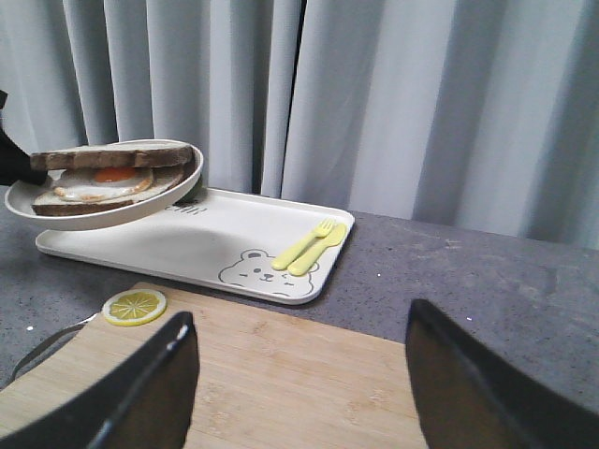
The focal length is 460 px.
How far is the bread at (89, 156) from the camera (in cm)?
44.3
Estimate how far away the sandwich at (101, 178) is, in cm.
45.4
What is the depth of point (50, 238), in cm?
60.5
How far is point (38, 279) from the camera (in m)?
0.528
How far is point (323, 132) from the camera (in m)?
0.755
